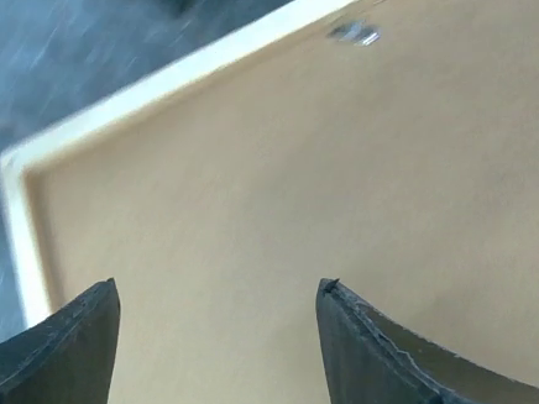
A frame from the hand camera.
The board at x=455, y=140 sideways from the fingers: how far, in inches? My estimate is 4 inches right.
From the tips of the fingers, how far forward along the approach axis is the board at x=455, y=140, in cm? Close to 9 centimeters.
